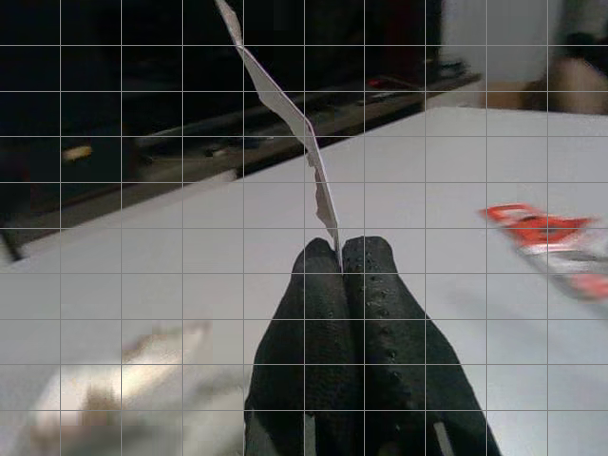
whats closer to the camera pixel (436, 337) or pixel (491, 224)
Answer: Pixel (436, 337)
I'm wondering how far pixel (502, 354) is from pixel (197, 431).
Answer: 18.6 cm
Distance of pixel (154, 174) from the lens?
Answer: 95.7 cm
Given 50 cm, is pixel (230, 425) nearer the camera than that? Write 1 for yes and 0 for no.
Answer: 1
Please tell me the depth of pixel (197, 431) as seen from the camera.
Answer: 21.5 cm
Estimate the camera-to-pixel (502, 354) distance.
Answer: 23.9 cm
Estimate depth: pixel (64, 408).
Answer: 23.9 cm
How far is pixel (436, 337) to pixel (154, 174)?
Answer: 99.1 cm
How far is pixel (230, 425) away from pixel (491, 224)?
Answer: 30.1 cm
